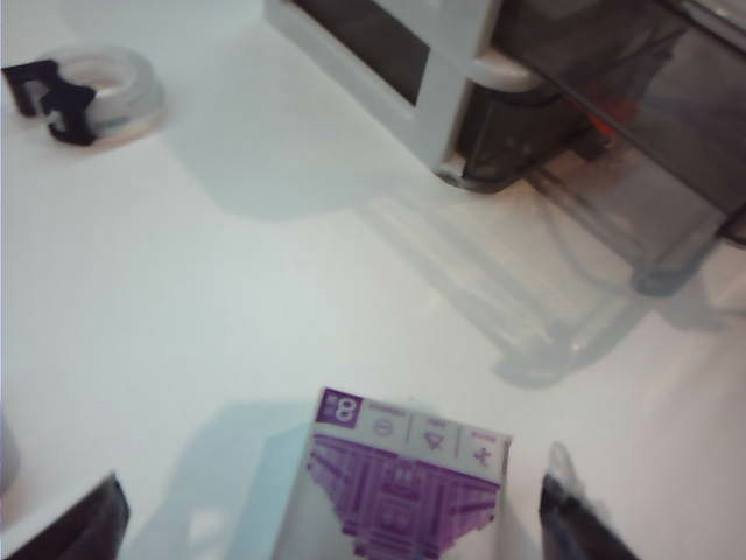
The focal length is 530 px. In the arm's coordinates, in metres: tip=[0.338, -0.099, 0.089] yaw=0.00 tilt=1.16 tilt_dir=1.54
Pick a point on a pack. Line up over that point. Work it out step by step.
Pack: at (409, 477)
Spot straight below the gripper: (330, 535)
Error right in the picture ≈ 0.019 m
Error up in the picture ≈ 0.013 m
Picture right, in the arm's axes = (cos(yaw), sin(yaw)) = (cos(0.00), sin(0.00)) = (1.000, 0.000)
Picture up, in the arm's axes = (-sin(yaw), cos(yaw)) = (0.000, 1.000)
Move = error right · picture right + error up · picture up = 0.019 · (1.000, 0.000) + 0.013 · (0.000, 1.000) = (0.019, 0.013) m
Goal = tip + move = (0.338, -0.099) + (0.019, 0.013) = (0.357, -0.086) m
Length of the move = √(0.019² + 0.013²) = 0.023 m
Already lined up (within 0.02 m)? 0.023 ≥ 0.02, so no
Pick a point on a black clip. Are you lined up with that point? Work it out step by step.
Black clip: at (72, 109)
Spot straight below the gripper: (330, 535)
Error right in the picture ≈ -0.114 m
Error up in the picture ≈ 0.154 m
Picture right, in the arm's axes = (cos(yaw), sin(yaw)) = (cos(0.00), sin(0.00)) = (1.000, 0.000)
Picture up, in the arm's axes = (-sin(yaw), cos(yaw)) = (0.000, 1.000)
Move = error right · picture right + error up · picture up = -0.114 · (1.000, 0.000) + 0.154 · (0.000, 1.000) = (-0.114, 0.154) m
Goal = tip + move = (0.338, -0.099) + (-0.114, 0.154) = (0.224, 0.055) m
Length of the move = √((-0.114)² + 0.154²) = 0.192 m
Lined up (within 0.02 m)? 0.192 ≥ 0.02, so no
